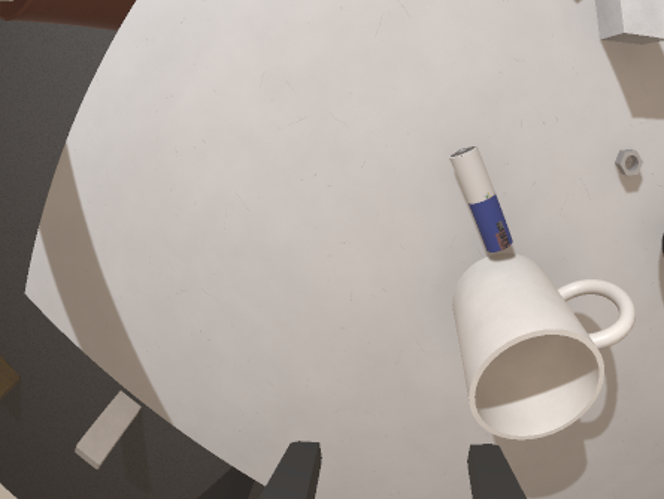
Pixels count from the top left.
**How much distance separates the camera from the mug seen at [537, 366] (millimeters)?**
226

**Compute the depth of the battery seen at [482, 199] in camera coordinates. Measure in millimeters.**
223

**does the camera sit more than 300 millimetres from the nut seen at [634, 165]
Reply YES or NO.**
NO.

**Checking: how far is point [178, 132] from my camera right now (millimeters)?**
263

